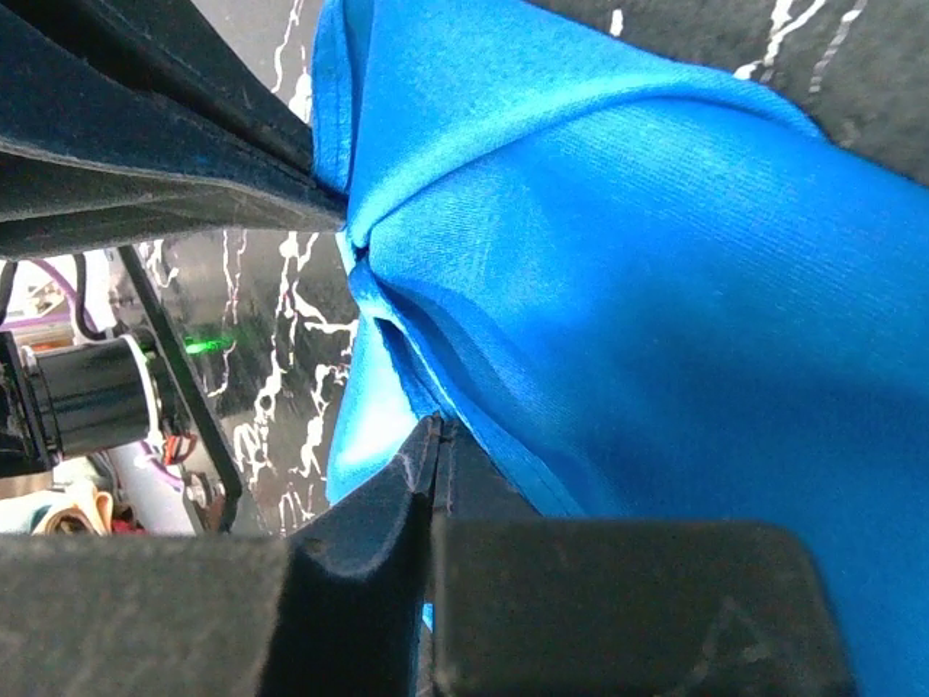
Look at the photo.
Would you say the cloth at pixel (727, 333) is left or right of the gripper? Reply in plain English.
Horizontally, the cloth at pixel (727, 333) is offset from the gripper to the right.
